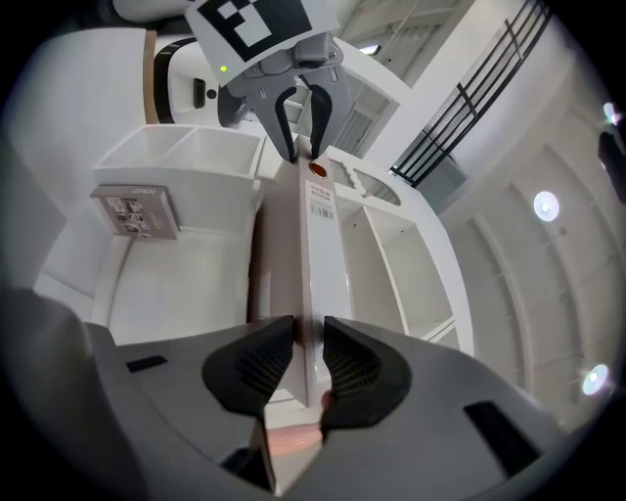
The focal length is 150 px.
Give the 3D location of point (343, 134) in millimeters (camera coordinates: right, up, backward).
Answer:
(521, 1849, -2066)

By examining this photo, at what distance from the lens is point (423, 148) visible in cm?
178.9

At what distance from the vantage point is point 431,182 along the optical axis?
8.059ft

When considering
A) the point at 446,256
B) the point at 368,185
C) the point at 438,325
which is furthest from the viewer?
the point at 446,256

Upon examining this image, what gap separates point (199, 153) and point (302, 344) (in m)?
0.693

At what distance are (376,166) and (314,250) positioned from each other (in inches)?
87.22

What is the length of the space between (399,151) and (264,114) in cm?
225.9

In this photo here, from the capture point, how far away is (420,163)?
201.6 cm

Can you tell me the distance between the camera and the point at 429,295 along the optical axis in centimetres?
48.7

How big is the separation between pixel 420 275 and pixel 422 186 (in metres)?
3.028

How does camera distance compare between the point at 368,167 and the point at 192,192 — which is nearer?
the point at 192,192

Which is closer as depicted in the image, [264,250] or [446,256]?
[264,250]

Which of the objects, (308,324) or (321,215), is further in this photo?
(321,215)

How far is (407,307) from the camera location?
566 millimetres

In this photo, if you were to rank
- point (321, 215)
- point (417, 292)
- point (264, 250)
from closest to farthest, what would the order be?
point (321, 215), point (264, 250), point (417, 292)

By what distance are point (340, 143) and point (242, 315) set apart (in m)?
2.761

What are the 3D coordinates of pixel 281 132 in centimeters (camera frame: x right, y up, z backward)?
(-3.5, 13.0, -14.2)

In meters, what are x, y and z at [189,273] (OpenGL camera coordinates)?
(-0.372, -0.080, -0.371)

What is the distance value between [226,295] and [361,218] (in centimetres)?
47.5

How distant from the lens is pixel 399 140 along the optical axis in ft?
4.907

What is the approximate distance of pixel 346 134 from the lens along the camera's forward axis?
6.731 ft

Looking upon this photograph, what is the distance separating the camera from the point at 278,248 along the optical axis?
16.8cm

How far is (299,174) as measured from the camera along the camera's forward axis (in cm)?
16.5
